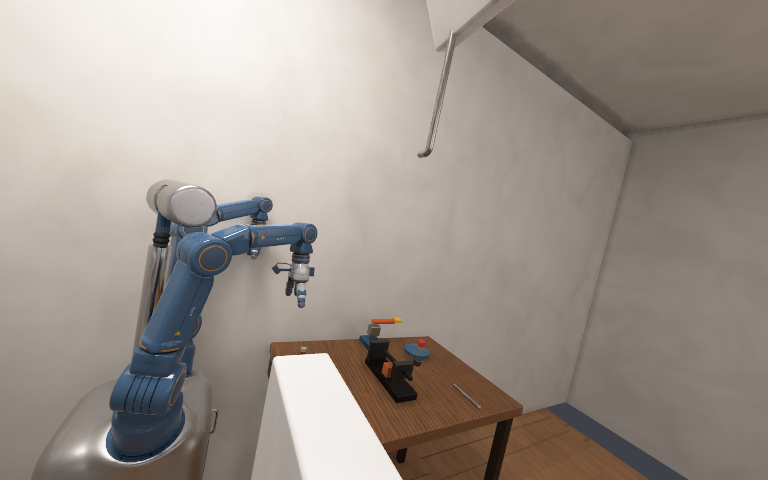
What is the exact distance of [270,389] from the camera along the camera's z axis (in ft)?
1.636

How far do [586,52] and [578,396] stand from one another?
10.502ft

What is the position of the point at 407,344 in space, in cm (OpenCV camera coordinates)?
(13.5, 60.0, 160.0)

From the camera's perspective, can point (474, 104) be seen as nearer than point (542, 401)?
Yes

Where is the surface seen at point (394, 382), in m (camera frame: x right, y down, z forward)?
(0.044, 0.603, 1.178)

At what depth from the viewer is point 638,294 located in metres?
2.656

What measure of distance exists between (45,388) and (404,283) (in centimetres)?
159.5

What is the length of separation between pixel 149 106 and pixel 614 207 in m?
3.774

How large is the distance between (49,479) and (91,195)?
34.24 inches

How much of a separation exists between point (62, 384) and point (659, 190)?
13.993ft

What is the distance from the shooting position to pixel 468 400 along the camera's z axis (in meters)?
1.210

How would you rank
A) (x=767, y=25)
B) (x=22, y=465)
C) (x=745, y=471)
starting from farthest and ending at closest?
1. (x=745, y=471)
2. (x=767, y=25)
3. (x=22, y=465)

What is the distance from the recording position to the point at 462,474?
72.72 inches

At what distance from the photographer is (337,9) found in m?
1.324

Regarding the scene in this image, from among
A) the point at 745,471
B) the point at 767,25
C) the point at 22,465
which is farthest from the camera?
the point at 745,471

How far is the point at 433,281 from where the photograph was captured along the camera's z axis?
1873 mm

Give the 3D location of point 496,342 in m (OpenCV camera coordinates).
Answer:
(0.930, 0.847, 2.302)

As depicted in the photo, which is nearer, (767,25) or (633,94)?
(767,25)

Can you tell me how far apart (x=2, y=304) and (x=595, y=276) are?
405.7 centimetres

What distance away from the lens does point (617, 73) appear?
205.7 centimetres

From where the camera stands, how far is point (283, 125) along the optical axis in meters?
1.290

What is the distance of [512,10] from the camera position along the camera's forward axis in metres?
1.696

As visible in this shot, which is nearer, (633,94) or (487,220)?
(487,220)
